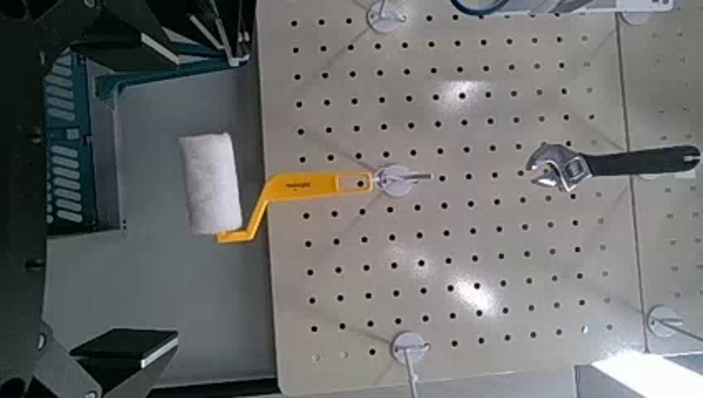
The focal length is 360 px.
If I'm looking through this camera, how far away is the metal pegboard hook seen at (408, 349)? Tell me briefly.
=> Somewhere near 36.7cm.
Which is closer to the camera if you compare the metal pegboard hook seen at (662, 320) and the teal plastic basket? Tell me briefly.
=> Closer: the teal plastic basket
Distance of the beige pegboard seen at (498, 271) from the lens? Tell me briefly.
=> 38.0cm or so.
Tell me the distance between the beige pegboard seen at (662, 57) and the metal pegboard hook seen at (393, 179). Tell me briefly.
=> Around 34.0cm, point to point.
